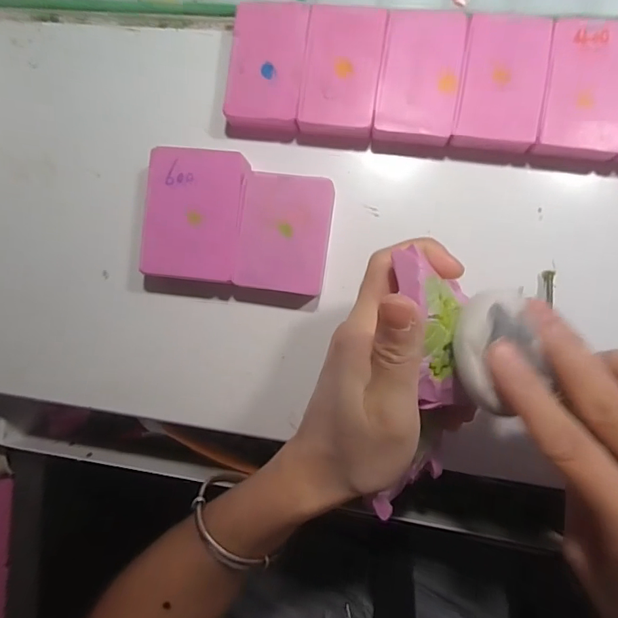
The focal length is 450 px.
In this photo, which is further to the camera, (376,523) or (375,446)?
(376,523)

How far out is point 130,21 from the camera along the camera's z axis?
30.2cm

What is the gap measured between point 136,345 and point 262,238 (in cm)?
11.2

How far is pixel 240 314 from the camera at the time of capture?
28.5 cm

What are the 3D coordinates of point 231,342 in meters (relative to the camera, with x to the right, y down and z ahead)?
(-0.049, 0.021, 0.287)

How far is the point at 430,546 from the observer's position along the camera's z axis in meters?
0.38

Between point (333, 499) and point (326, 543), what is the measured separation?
208 millimetres

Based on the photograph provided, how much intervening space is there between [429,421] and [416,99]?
18.0 centimetres

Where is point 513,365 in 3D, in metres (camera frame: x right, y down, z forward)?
(0.080, 0.022, 0.178)

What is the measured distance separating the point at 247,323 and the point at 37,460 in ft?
0.78

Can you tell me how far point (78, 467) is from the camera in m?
0.40

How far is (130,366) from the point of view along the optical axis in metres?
0.30

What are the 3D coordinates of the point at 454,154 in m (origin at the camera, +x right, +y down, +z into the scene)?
(0.086, -0.091, 0.267)

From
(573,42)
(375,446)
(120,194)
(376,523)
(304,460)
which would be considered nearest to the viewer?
(375,446)

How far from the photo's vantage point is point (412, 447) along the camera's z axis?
0.18m

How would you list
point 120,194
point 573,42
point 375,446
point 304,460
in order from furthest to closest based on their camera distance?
point 120,194
point 573,42
point 304,460
point 375,446

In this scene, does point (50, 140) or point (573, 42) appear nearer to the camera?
point (573, 42)

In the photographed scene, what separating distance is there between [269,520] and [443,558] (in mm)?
235

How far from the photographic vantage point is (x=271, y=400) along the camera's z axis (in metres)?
0.28

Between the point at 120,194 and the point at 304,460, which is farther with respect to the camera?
the point at 120,194

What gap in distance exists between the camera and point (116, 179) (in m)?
0.30

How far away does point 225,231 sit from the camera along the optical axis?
0.27 meters

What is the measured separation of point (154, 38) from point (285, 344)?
0.721ft
